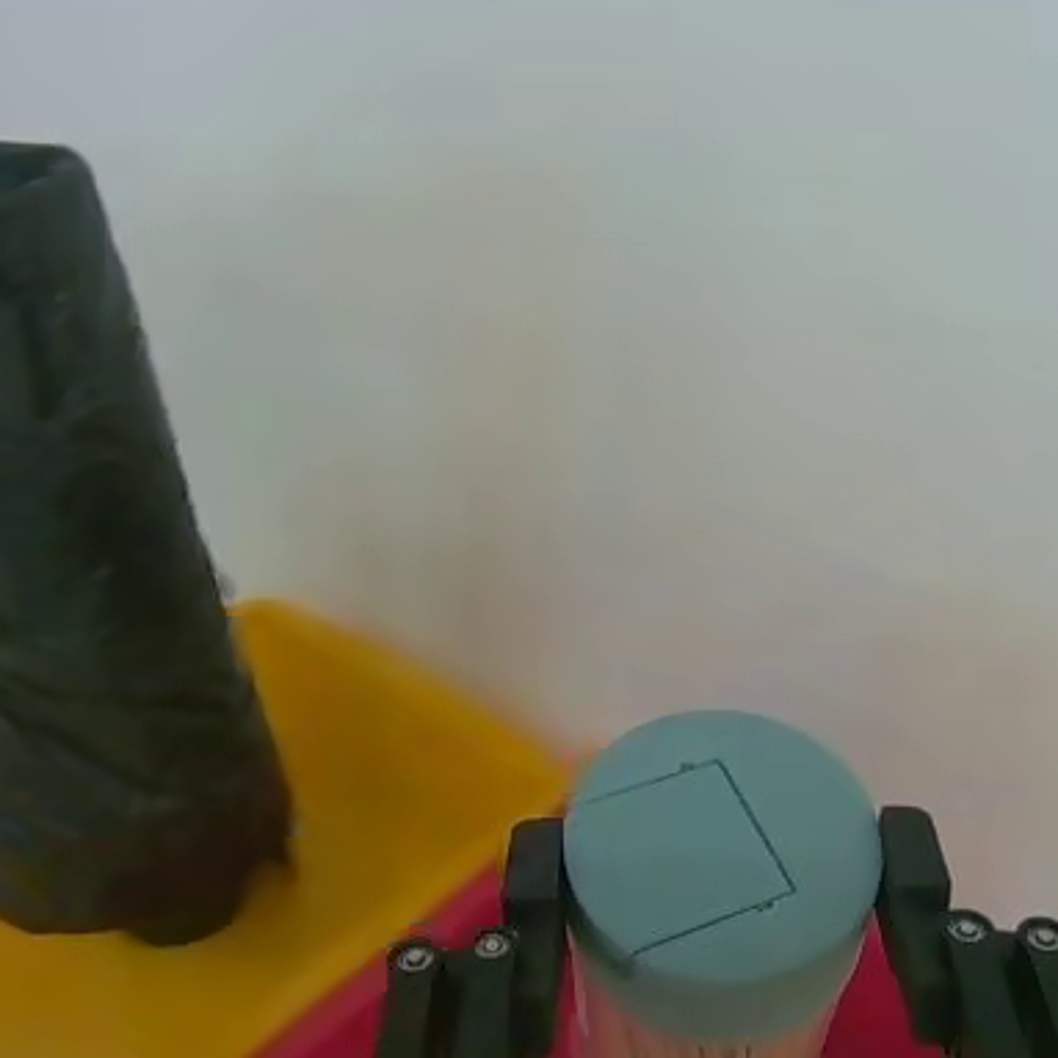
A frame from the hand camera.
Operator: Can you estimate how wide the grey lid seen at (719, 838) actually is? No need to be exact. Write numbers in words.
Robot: Five centimetres.
